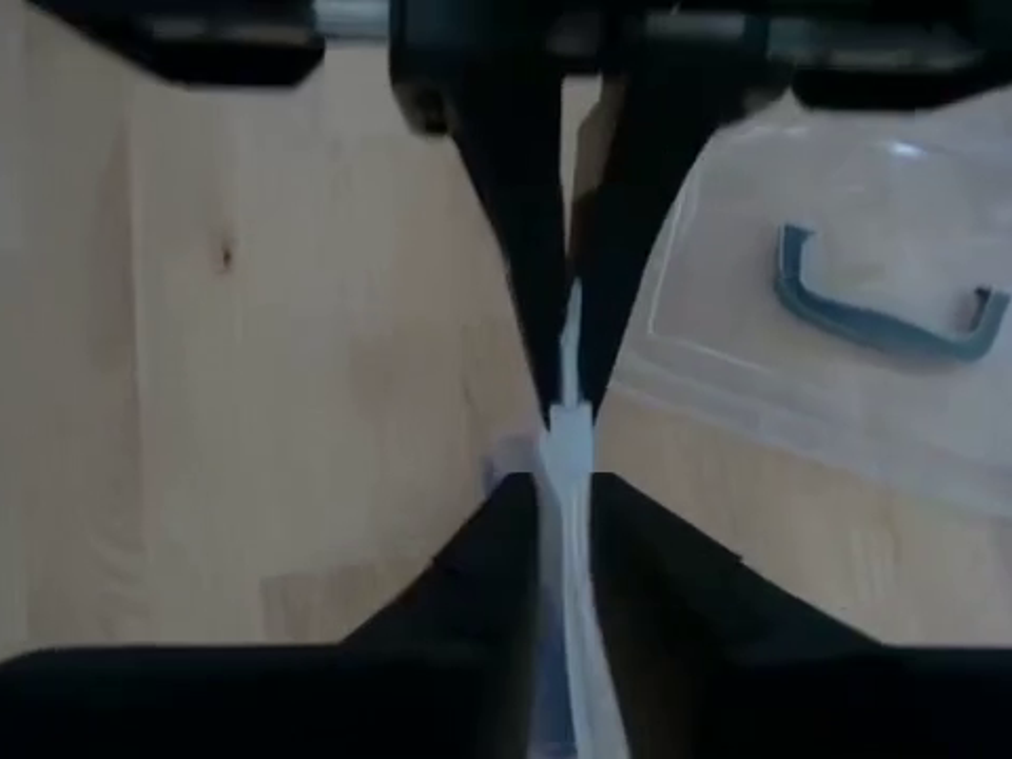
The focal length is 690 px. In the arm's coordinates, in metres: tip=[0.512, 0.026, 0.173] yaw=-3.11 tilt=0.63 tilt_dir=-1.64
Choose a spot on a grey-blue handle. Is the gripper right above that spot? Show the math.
Grey-blue handle: at (890, 325)
Where the gripper would land: (494, 540)
Error right in the picture: about 0.174 m
Error up in the picture: about 0.094 m
Picture right, in the arm's axes = (cos(yaw), sin(yaw)) = (cos(-3.11), sin(-3.11)) = (-1.000, -0.032)
Picture up, in the arm's axes = (-sin(yaw), cos(yaw)) = (0.032, -1.000)
Move = error right * picture right + error up * picture up = 0.174 * (-1.000, -0.032) + 0.094 * (0.032, -1.000) = (-0.171, -0.100) m
Target = tip + move = (0.512, 0.026) + (-0.171, -0.100) = (0.341, -0.074) m
Distance to move = sqrt((-0.171)^2 + (-0.100)^2) = 0.198 m
Lined up (within 0.02 m)? 0.198 >= 0.02, so no
